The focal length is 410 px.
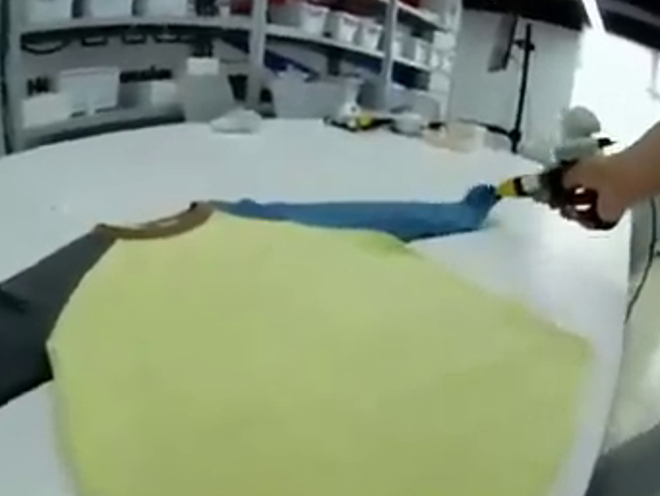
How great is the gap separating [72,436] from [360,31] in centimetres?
372.9

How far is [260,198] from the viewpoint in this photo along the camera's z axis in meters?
0.531

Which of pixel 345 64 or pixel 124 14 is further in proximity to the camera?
pixel 345 64

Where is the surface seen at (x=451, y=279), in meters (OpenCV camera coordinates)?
(0.119, 0.027, 0.389)

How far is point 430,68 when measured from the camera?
430.9cm

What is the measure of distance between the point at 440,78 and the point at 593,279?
16.620 ft

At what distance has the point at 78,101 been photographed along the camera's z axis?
1.915 metres

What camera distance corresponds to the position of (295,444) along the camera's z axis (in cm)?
18.4

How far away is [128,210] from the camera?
1.484 feet

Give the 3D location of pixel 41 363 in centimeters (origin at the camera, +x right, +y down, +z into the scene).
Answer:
(-17.4, 6.4, 19.7)

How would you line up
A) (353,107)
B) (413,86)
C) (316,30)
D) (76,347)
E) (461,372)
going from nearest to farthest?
1. (76,347)
2. (461,372)
3. (353,107)
4. (316,30)
5. (413,86)

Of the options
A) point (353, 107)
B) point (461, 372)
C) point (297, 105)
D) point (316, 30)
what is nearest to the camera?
point (461, 372)

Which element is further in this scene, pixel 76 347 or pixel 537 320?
pixel 537 320

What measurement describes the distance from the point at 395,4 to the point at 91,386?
405.2 centimetres

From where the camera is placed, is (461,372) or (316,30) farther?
(316,30)

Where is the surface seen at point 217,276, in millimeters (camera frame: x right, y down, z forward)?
(-91, 22, 326)

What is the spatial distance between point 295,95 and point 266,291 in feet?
4.712

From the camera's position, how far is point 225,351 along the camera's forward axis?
0.790 feet

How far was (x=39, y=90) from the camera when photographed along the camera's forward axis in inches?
78.35

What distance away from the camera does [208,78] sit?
7.448ft

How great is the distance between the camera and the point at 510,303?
1.197 ft

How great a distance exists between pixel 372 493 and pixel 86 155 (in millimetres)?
833

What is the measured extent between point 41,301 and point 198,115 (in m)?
2.136
